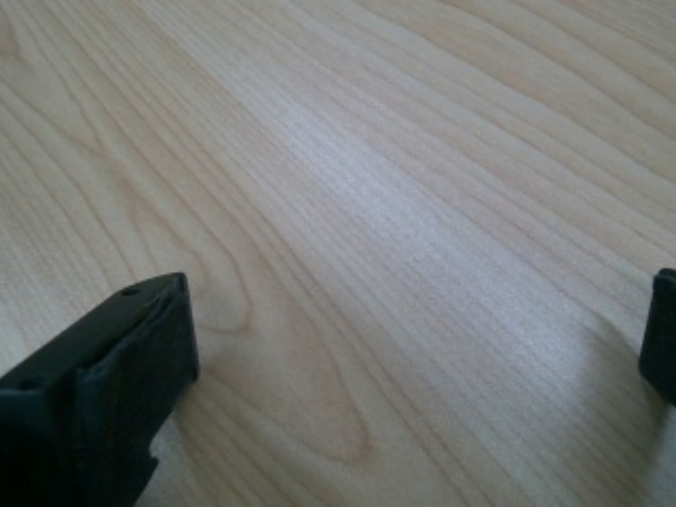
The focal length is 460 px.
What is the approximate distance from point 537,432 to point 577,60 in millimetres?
108

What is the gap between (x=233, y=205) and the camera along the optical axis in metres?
0.12

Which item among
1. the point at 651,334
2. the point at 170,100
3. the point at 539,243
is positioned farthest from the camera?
the point at 170,100

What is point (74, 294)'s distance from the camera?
0.11m

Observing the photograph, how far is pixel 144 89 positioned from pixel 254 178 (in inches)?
1.87

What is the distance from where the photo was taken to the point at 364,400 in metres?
0.09

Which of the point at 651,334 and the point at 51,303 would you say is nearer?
the point at 651,334

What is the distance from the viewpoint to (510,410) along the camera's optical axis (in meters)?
0.09

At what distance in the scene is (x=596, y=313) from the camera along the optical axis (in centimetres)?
9.7

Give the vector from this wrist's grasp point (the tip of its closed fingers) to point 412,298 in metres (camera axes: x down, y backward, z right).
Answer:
(0.004, 0.010, -0.001)

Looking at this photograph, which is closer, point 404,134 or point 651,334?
point 651,334

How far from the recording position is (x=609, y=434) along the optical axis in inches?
3.37

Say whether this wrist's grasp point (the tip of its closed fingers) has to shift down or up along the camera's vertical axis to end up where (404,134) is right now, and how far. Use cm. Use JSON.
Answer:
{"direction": "up", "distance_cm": 3.9}

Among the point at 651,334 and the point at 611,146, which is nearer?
the point at 651,334

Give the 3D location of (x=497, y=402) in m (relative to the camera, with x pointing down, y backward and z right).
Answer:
(0.030, -0.090, 0.032)

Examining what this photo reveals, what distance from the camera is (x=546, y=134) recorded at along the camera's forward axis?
0.393 feet

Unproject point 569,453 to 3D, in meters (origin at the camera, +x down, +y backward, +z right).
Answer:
(0.039, -0.085, 0.045)

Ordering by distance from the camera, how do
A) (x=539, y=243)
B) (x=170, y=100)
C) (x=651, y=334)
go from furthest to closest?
(x=170, y=100)
(x=539, y=243)
(x=651, y=334)

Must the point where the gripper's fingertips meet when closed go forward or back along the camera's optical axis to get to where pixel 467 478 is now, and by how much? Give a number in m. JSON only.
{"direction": "back", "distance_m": 0.027}

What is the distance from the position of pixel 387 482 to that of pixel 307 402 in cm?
2.2

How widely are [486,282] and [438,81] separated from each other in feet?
0.21

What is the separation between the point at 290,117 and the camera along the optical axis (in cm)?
12.8

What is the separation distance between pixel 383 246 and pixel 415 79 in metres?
0.06

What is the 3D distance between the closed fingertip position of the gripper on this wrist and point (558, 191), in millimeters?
44

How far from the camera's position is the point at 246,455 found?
0.294ft

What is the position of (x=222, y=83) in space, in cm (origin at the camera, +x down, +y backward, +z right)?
(-4.9, -13.5, -3.3)
